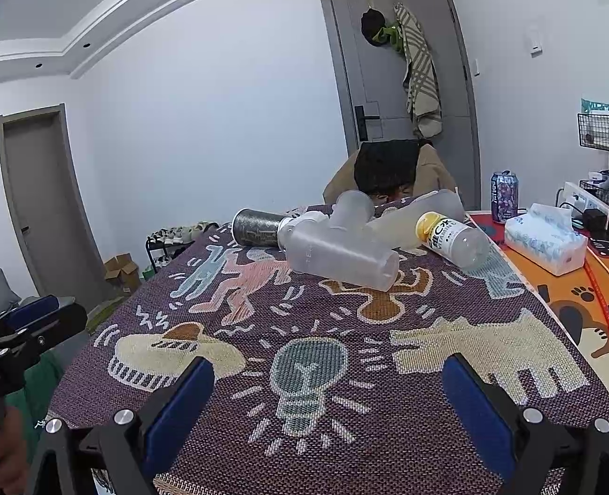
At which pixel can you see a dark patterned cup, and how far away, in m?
(259, 227), 0.602 m

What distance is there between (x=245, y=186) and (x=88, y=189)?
1.775 m

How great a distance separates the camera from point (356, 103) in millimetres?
1685

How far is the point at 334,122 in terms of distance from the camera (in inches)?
69.55

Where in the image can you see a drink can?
(504,196)

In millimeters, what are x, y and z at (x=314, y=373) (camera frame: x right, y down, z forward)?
(9, 123, 263)

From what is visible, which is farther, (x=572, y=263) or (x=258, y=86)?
(x=258, y=86)

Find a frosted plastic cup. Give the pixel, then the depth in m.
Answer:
[344,257], 0.395 m

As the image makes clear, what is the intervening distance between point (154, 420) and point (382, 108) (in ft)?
6.359

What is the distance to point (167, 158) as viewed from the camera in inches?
80.47

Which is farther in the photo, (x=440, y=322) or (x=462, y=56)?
(x=462, y=56)

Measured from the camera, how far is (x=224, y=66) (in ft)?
5.628

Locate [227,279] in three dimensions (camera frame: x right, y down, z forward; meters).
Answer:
(-0.141, 0.057, 0.513)

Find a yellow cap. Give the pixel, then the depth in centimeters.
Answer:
(426, 226), 44.3 centimeters

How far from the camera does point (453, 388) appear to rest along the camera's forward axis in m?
0.092

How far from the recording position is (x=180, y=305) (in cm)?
45.3

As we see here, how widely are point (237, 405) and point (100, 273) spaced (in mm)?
2946

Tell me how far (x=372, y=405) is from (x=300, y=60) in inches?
78.21

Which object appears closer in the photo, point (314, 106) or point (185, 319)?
point (185, 319)

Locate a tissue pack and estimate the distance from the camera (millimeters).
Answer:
[546,238], 328 millimeters

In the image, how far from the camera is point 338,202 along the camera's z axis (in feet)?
2.045

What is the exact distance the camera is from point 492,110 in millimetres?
1283
